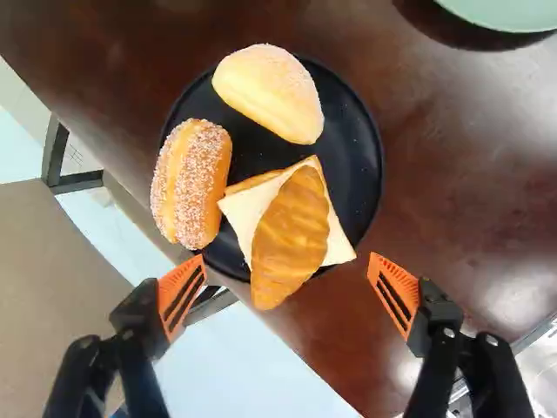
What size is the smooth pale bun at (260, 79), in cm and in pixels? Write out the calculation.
True size ≈ 10.1 cm
Edge pixels: (224, 58), (323, 117)
Apparent size = √((323 − 224)² + (117 − 58)²) = 115 px
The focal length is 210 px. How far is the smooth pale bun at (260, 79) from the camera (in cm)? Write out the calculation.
Depth = focal length × true size / apparent size = 210 × 10.1 / 115 = 18.4 cm
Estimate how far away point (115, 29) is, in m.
0.234
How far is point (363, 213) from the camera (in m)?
0.231
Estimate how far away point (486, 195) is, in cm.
22.3
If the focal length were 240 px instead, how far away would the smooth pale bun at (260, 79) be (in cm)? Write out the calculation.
Depth = focal length × true size / apparent size = 240 × 10.1 / 115 = 21.1 cm
